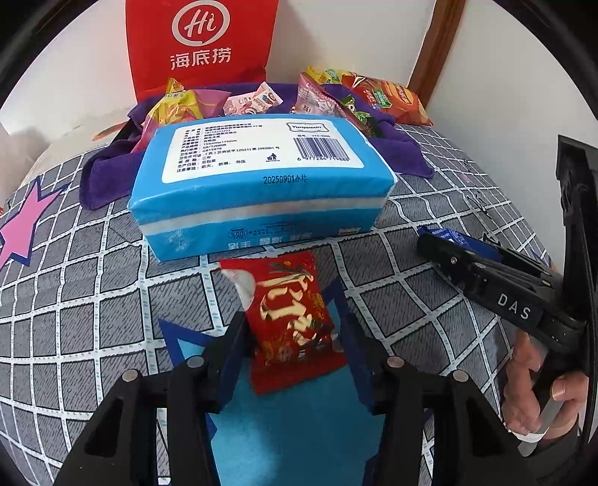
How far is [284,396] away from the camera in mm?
103

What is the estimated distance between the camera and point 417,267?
162 millimetres

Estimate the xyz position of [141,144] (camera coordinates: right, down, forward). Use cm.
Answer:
(-14.2, -10.6, 15.5)

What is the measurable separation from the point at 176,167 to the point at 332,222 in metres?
0.103

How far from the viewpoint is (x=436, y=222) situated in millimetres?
199

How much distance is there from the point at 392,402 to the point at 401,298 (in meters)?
0.098

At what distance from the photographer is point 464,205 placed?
232mm

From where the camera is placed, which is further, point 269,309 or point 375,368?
point 269,309

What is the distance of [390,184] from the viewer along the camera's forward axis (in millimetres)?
131

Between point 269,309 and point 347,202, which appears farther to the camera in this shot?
point 347,202

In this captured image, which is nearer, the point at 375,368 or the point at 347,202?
the point at 375,368

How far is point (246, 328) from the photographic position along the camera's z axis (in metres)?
0.106

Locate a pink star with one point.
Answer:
(21, 224)

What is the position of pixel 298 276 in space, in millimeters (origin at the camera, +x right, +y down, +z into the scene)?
(1, 8, 116)

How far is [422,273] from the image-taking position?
0.159 meters

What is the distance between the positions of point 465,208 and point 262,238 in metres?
0.258

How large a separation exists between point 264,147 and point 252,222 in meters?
0.046

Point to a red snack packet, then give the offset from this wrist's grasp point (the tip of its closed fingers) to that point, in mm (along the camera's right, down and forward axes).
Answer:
(295, 325), offset (0, -3, -23)

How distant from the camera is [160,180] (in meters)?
0.101

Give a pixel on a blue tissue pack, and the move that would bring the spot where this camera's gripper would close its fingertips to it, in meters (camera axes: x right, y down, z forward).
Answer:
(258, 183), offset (-0.018, -0.073, -0.021)
